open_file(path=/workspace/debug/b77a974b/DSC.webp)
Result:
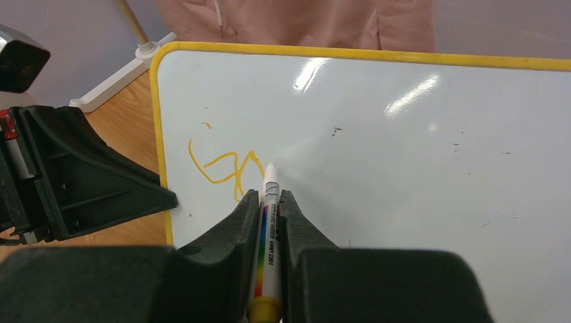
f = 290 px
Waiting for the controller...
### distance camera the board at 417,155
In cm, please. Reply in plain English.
The board at 417,155 appears at a camera distance of 16.9 cm.

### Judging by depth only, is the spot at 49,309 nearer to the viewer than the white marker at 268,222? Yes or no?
yes

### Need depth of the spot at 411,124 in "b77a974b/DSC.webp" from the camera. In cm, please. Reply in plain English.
Looking through the camera, the spot at 411,124 in "b77a974b/DSC.webp" is about 16.5 cm away.

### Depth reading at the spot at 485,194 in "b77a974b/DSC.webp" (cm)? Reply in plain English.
The spot at 485,194 in "b77a974b/DSC.webp" is at a depth of 16.3 cm.

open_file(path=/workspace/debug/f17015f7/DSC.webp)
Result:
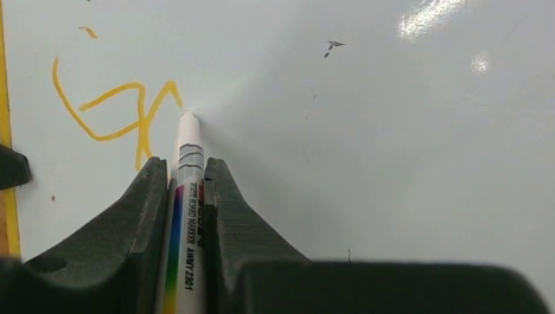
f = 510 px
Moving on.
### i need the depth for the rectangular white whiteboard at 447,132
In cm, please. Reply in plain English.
From the lens, the rectangular white whiteboard at 447,132 is about 17.5 cm away.

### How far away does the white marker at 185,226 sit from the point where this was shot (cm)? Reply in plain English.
In this image, the depth of the white marker at 185,226 is roughly 11.0 cm.

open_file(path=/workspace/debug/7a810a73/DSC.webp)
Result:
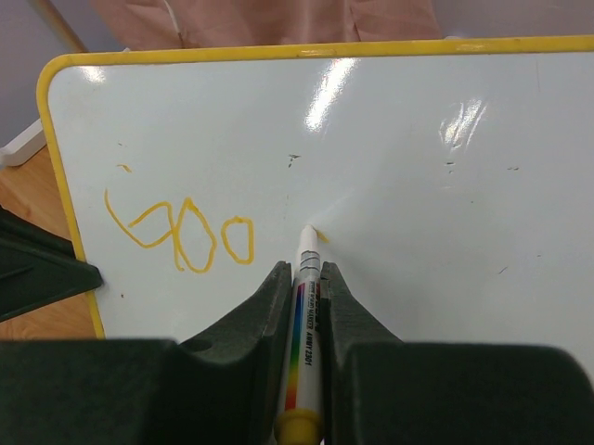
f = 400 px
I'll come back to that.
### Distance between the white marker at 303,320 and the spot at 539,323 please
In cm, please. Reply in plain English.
A straight line from the white marker at 303,320 to the spot at 539,323 would be 13.4 cm long.

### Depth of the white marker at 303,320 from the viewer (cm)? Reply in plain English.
The picture puts the white marker at 303,320 at a depth of 10.6 cm.

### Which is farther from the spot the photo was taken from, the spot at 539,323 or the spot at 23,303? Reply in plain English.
Between the spot at 539,323 and the spot at 23,303, the one lying at greater depth is the spot at 23,303.

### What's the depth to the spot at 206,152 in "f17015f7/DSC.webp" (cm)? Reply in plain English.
From the lens, the spot at 206,152 in "f17015f7/DSC.webp" is about 19.7 cm away.

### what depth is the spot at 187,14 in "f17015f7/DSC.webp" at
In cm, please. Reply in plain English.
The depth of the spot at 187,14 in "f17015f7/DSC.webp" is 17.4 cm.

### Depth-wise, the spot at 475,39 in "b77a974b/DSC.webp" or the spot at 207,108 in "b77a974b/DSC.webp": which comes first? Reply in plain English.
Between the spot at 475,39 in "b77a974b/DSC.webp" and the spot at 207,108 in "b77a974b/DSC.webp", the one closer to the camera is the spot at 207,108 in "b77a974b/DSC.webp".

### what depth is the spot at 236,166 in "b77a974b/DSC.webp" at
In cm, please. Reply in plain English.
The distance from the camera to the spot at 236,166 in "b77a974b/DSC.webp" comes out to 21.1 cm.

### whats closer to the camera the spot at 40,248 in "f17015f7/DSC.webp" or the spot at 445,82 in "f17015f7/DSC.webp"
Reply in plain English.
Of the spot at 40,248 in "f17015f7/DSC.webp" and the spot at 445,82 in "f17015f7/DSC.webp", the camera is closer to the spot at 445,82 in "f17015f7/DSC.webp".

